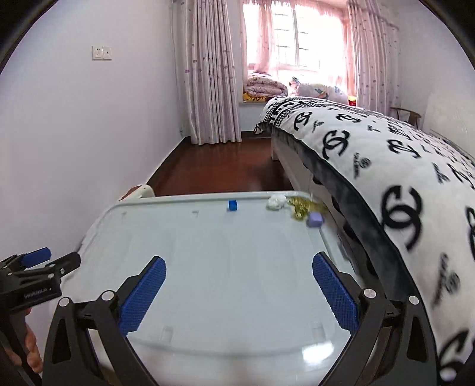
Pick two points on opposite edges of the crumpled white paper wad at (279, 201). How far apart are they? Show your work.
True span ≈ 5.1 cm
Edge pixels: (266, 202), (287, 201)
Span in the image = √((287 − 266)² + (202 − 201)²) = 21 px
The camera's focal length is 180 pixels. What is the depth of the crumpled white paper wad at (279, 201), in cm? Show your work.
Distance = focal length × true span ÷ span in the image = 180 × 5.1 ÷ 21 = 43.7 cm
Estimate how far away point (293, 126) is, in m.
0.667
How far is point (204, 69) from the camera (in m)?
1.478
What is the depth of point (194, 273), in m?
0.308
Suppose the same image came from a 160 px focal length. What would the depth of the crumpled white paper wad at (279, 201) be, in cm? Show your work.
Distance = focal length × true span ÷ span in the image = 160 × 5.1 ÷ 21 = 38.9 cm
